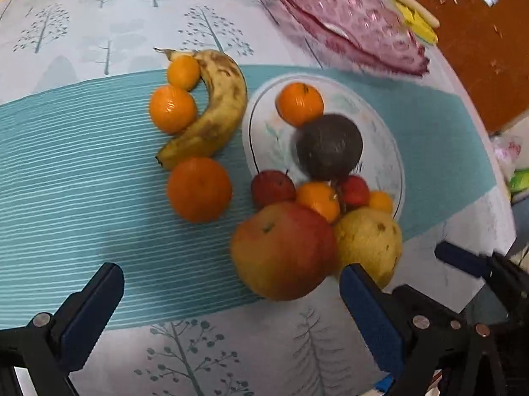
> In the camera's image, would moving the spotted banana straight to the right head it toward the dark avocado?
yes
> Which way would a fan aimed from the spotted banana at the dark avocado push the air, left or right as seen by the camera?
right
